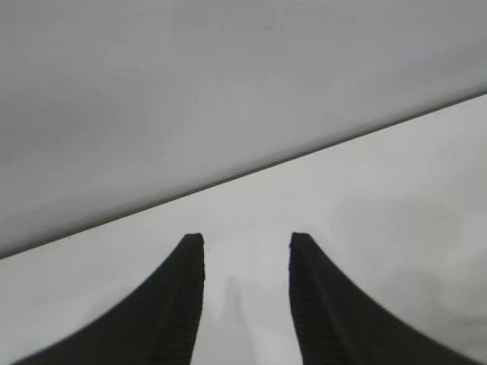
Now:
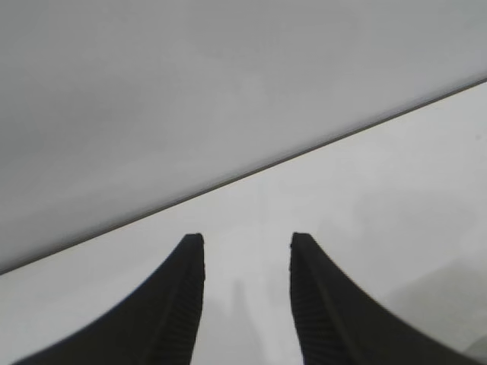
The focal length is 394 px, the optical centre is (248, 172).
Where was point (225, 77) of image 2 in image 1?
[204, 76]
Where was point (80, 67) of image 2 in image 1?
[36, 53]
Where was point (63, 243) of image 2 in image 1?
[23, 245]
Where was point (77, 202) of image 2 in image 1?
[38, 202]
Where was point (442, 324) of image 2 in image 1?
hidden
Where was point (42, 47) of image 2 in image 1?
out of view
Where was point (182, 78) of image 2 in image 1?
[155, 73]
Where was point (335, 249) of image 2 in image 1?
hidden
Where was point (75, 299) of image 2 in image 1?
[30, 306]
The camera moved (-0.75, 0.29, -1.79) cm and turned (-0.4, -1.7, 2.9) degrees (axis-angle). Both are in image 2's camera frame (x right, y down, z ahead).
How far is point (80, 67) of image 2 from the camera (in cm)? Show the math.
In image 1: (36, 53)
Lens distortion: small
Corrected for the turn = (36, 53) rotated by (0.4, 1.7, -2.9) degrees = (45, 62)
Shift in x = 45 - 80 = -35 px
Pixels from centre = 45 - 248 = -203 px
Depth = (focal length × move right - pixels from centre × move ahead) / shift = (394 × (-0.75) - (-203) × (-1.79)) / (-35) = (-295.5 - 363.37) / (-35) = -658.87 / (-35) = 18.8 cm
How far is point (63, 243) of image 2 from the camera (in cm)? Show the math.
In image 1: (23, 245)
Lens distortion: small
Corrected for the turn = (23, 245) rotated by (0.4, 1.7, -2.9) degrees = (42, 252)
Shift in x = 42 - 63 = -21 px
Pixels from centre = 42 - 248 = -206 px
Depth = (focal length × move right - pixels from centre × move ahead) / shift = (394 × (-0.75) - (-206) × (-1.79)) / (-21) = (-295.5 - 368.74) / (-21) = -664.24 / (-21) = 31.6 cm
